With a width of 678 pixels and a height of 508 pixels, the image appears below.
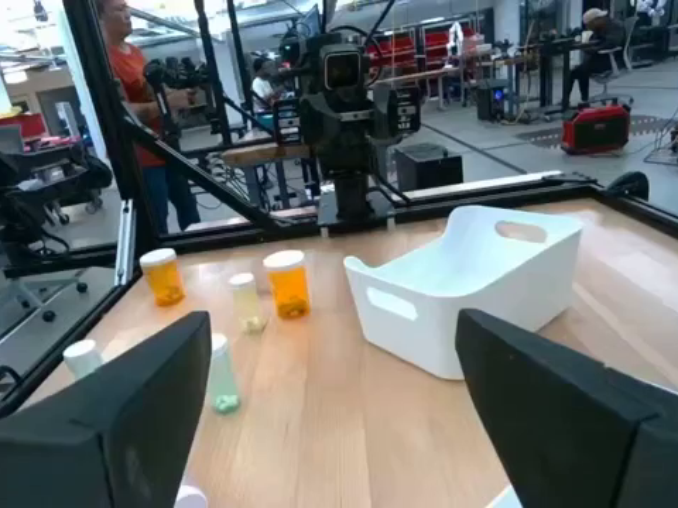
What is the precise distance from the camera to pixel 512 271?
366 millimetres

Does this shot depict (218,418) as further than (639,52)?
No

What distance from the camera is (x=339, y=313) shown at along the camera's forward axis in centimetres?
50.7

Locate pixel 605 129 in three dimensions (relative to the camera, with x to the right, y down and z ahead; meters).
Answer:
(2.297, -1.084, 4.159)

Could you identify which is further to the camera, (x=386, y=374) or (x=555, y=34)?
(x=555, y=34)

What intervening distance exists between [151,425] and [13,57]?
16.884 ft

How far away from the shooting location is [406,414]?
1.155ft

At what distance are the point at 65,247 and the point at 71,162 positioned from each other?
0.812 feet

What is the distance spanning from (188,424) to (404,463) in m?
0.26

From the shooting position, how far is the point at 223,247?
0.77m

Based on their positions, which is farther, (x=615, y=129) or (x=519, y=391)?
(x=615, y=129)

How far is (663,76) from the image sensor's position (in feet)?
16.72

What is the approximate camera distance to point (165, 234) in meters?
0.79

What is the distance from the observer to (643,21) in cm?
496.3

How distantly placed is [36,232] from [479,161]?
388.7 centimetres

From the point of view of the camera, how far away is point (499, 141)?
4.63 m

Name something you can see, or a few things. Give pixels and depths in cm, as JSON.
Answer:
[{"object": "table", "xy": [301, 409], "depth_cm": 36.7}]

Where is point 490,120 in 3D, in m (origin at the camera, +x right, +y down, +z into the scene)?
(1.728, -1.532, 5.417)
